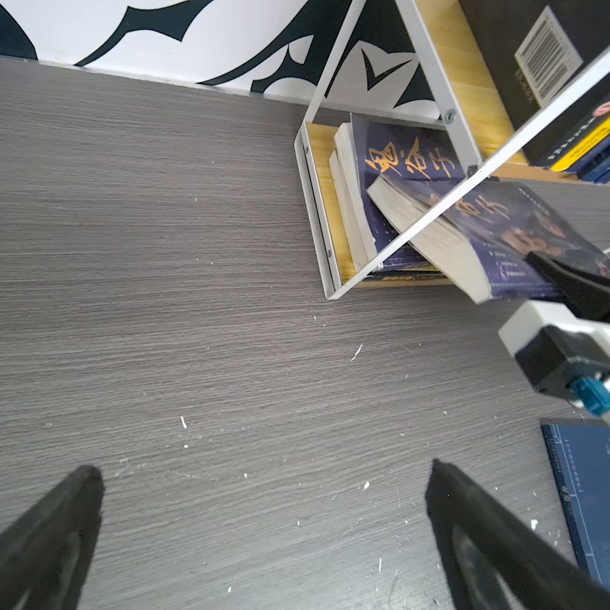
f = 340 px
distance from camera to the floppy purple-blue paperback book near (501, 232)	0.29 m
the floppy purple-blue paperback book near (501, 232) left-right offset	right 0.21 m
